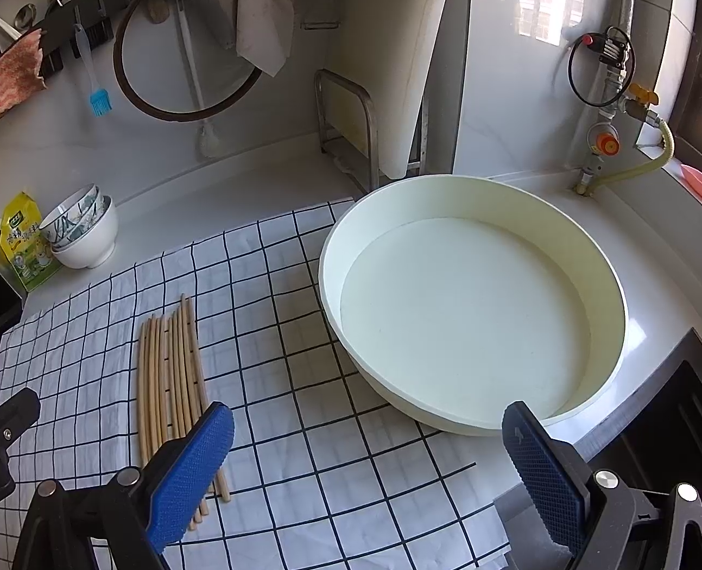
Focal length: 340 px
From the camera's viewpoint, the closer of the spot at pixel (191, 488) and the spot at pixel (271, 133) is the spot at pixel (191, 488).
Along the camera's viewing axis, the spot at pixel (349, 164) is 0.497 metres out.
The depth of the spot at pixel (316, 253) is 0.399 metres.
